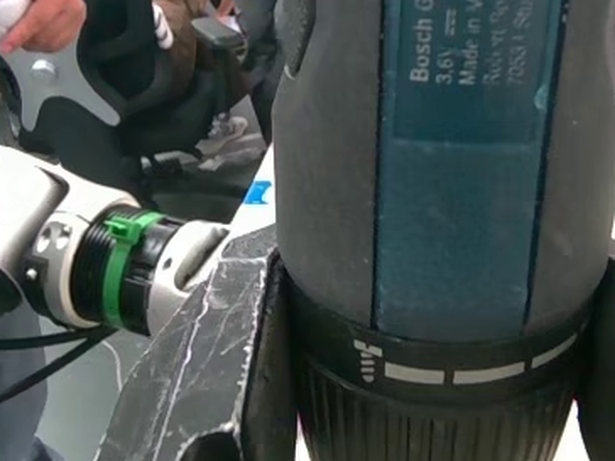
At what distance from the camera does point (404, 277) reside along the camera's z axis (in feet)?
0.21

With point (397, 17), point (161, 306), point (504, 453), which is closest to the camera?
point (397, 17)

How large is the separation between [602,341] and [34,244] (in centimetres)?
27.8

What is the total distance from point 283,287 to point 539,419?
0.112 ft

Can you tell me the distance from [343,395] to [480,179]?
3.1cm

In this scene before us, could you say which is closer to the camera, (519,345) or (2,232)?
(519,345)

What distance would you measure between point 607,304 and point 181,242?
0.23 m

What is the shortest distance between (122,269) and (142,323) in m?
0.02

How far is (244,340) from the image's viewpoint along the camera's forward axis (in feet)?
0.21

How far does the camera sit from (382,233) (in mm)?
64

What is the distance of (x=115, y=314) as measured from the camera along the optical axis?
29.6cm

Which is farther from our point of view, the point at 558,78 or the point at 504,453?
the point at 504,453

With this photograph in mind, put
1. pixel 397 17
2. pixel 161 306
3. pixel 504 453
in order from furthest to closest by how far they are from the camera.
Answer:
pixel 161 306
pixel 504 453
pixel 397 17

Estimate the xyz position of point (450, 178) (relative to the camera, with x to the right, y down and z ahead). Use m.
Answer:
(0.013, -0.005, 0.060)

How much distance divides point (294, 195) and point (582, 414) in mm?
48

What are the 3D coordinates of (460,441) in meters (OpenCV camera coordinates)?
(0.018, 0.024, 0.076)

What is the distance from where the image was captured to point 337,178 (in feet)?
0.21

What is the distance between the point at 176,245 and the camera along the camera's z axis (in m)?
0.29

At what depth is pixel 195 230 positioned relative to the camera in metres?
0.30

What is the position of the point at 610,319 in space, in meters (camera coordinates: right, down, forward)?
(0.035, 0.010, 0.073)

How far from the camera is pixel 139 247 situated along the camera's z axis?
29.4 centimetres

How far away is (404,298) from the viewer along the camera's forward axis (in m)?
0.07

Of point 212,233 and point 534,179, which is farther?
point 212,233
